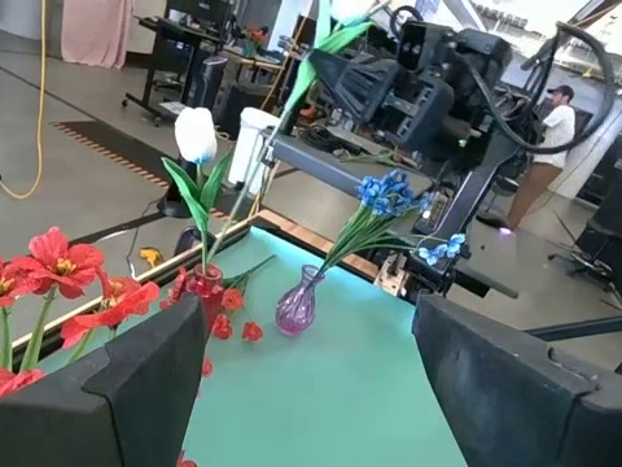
Look at the white tulip at [196, 136]: is the purple vase at [296, 304] to its left or its right in the photo? right
in the picture, is the white tulip at [196, 136] down or up relative to the purple vase at [296, 304]? up
Does the white tulip at [196, 136] measure less than 0.059 metres in width? Write 1 for yes and 0 for no. 1
depth check: moving the purple vase at [296, 304] to the white tulip at [196, 136], does it go closer to the camera or farther from it? closer
